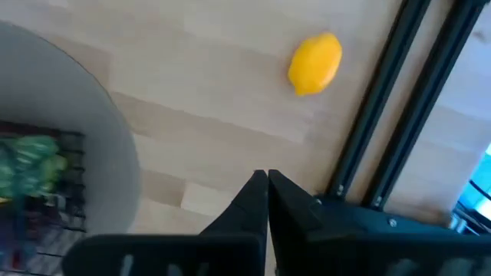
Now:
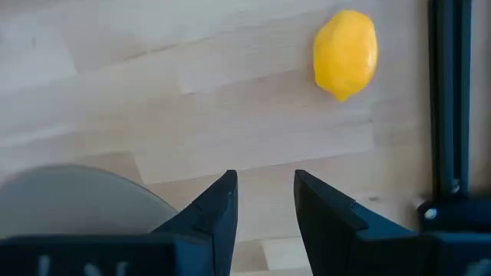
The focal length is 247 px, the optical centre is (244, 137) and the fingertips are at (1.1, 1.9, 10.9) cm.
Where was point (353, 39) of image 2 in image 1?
[324, 55]
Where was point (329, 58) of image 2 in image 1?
[304, 60]
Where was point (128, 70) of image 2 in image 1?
out of view
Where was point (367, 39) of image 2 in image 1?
[333, 59]
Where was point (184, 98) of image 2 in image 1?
[181, 34]
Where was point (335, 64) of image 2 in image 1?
[305, 66]
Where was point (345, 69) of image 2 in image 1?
[310, 73]
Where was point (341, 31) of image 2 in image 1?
[319, 47]
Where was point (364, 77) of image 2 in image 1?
[321, 84]
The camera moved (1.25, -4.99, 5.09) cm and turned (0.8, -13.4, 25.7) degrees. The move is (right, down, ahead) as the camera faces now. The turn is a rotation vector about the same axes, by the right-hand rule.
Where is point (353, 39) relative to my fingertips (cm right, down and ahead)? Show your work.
In image 1: (324, 55)
Lens distortion: small
With the camera's turn undone = (324, 55) rotated by (-0.8, 13.4, -25.7) degrees = (343, 9)
Parallax in y = 9 - 39 = -30 px
Pixels from centre = 9 - 137 = -128 px
Depth = (focal length × move down - pixels from centre × move ahead) / parallax = (247 × (-4.99) - (-128) × 5.09) / (-30) = (-1232.53 - (-651.52)) / (-30) = -581.01 / (-30) = 19.4 cm
Right of the camera = (x - centre x) × depth / focal length = (353 - 244) × 19.4 / 247 = 8.6 cm
Down from the camera = (y - centre y) × depth / focal length = (39 - 137) × 19.4 / 247 = -7.7 cm
From the fingertips = (right, down, depth) - fingertips = (8.6, -7.7, 19.4) - (1.1, 1.9, 10.9) = (7.5, -9.6, 8.5) cm
Would closing now pinch that exact spot? no
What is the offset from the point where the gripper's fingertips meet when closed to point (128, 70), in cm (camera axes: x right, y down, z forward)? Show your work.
In image 1: out of view, so can't triangulate
Depth by eye ≈ 26.3 cm
Right of the camera = (x - centre x) × depth / focal length = (128 - 244) × 26.3 / 247 = -12.4 cm
Down from the camera = (y - centre y) × depth / focal length = (70 - 137) × 26.3 / 247 = -7.1 cm
From the fingertips = (right, down, depth) - fingertips = (-12.4, -7.1, 26.3) - (1.1, 1.9, 10.9) = (-13.5, -9.0, 15.4) cm
Would closing now pinch that exact spot? no
